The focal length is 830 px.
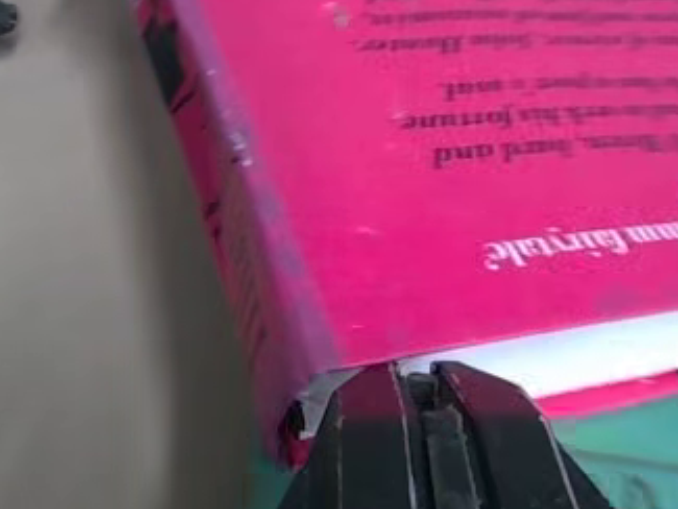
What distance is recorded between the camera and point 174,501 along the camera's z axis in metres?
0.142

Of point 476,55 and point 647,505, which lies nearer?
point 647,505

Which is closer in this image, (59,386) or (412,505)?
(412,505)

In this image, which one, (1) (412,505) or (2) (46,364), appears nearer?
(1) (412,505)

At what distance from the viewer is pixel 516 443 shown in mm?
73

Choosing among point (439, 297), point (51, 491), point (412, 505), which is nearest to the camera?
point (412, 505)

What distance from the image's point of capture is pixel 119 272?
172 mm

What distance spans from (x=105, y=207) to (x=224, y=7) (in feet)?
0.189

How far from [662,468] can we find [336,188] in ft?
0.211

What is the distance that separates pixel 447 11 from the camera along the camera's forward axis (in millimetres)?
155

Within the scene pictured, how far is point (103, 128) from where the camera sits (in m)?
0.199

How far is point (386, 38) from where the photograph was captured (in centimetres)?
14.7

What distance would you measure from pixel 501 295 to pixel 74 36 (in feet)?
0.500

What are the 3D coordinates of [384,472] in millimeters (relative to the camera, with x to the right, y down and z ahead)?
(4, 19, 70)

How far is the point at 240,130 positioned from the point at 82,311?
0.194ft

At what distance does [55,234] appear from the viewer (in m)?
0.175

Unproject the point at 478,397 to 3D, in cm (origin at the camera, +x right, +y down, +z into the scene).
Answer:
(1.4, 1.4, 8.1)

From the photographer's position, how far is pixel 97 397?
0.500 ft

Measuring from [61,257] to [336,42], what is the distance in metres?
0.074

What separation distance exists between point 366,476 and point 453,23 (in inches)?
4.12

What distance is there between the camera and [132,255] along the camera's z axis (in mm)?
175

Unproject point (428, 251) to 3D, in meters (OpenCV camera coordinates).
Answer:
(0.012, 0.000, 0.117)

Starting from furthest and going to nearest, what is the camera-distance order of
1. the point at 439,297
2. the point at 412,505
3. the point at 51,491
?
the point at 51,491 > the point at 439,297 > the point at 412,505
